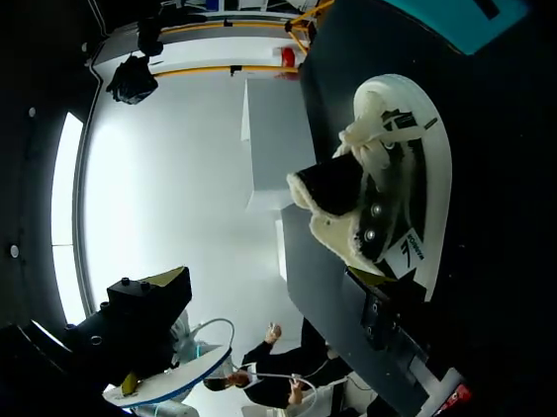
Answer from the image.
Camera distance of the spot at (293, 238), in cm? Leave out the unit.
68.2

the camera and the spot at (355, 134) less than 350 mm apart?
yes

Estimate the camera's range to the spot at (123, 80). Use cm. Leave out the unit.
94.9

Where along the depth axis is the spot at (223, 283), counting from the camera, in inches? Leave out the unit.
60.7

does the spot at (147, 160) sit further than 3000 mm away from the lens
no

